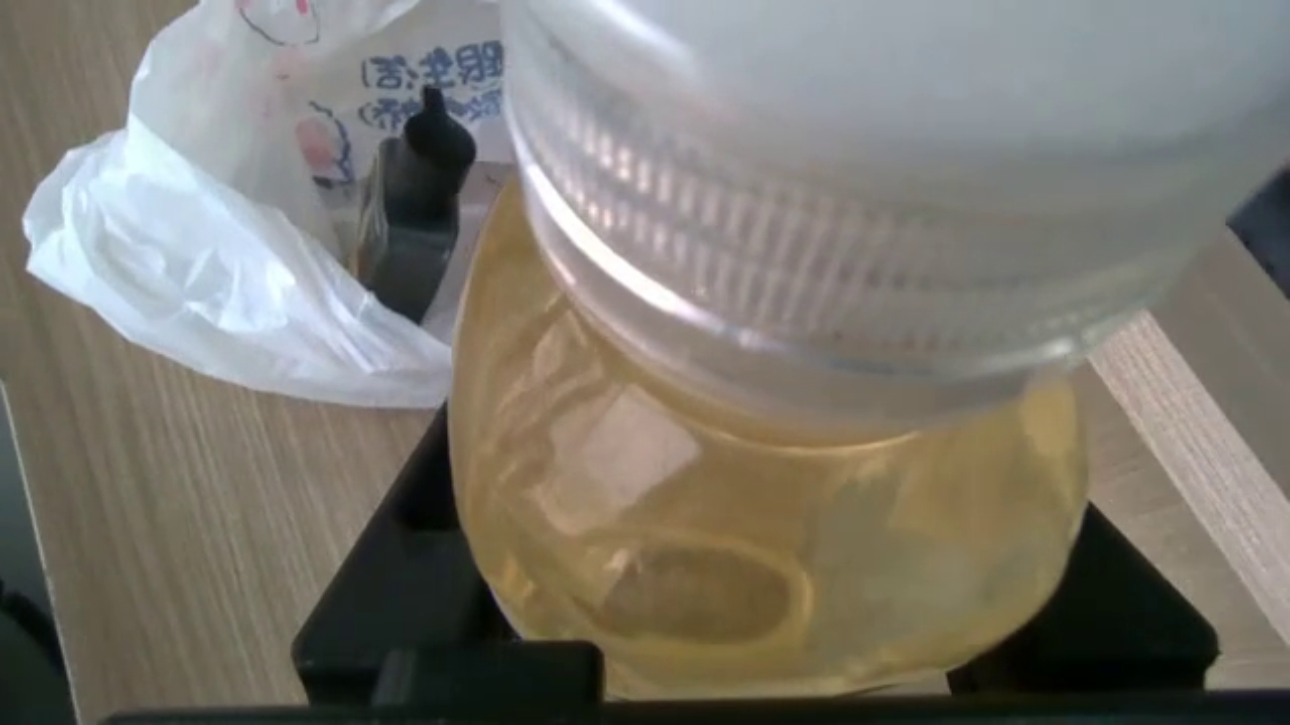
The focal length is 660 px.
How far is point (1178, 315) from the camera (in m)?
0.237
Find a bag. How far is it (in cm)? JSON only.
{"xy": [190, 220], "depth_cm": 25.0}
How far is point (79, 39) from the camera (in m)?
0.355
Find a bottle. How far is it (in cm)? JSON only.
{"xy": [424, 162], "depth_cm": 27.1}
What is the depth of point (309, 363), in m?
0.281
